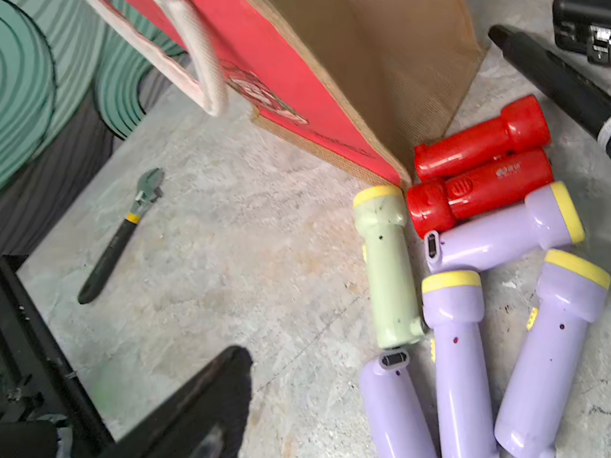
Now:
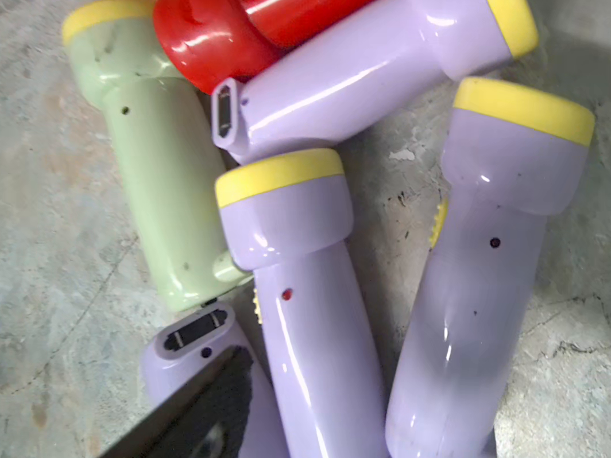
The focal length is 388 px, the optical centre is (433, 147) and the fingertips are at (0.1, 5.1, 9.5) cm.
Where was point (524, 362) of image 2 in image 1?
[571, 415]
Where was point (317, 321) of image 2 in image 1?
[468, 359]
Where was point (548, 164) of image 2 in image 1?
[590, 295]
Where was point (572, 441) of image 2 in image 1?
out of view
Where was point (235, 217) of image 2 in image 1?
[431, 298]
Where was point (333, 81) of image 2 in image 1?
[486, 240]
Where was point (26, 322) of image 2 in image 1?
[261, 353]
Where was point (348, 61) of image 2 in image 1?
[494, 232]
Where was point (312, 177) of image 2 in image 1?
[471, 284]
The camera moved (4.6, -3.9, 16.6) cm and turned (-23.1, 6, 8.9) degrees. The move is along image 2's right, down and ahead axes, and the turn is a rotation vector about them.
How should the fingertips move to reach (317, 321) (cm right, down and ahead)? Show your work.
Same point in image 1: (468, 359)
Lens distortion: small, but non-square pixels can throw off triangulation
Depth ≈ 13.7 cm
Right of the camera ≈ -4.1 cm
Down from the camera ≈ 5.7 cm
Offset = (right, down, depth) - fingertips = (-4.1, 5.7, 13.7) - (0.1, 5.1, 9.5) = (-4.2, 0.6, 4.2) cm
Between the fingers? no
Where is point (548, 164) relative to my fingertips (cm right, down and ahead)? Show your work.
Same point in image 1: (590, 295)
Lens distortion: small, but non-square pixels can throw off triangulation
Depth ≈ 11.7 cm
Right of the camera = (x - centre x) × depth / focal length = (548 - 433) × 11.7 / 388 = 3.5 cm
Down from the camera = (y - centre y) × depth / focal length = (164 - 147) × 11.7 / 388 = 0.5 cm
Offset = (right, down, depth) - fingertips = (3.5, 0.5, 11.7) - (0.1, 5.1, 9.5) = (3.4, -4.6, 2.2) cm
Between the fingers? no
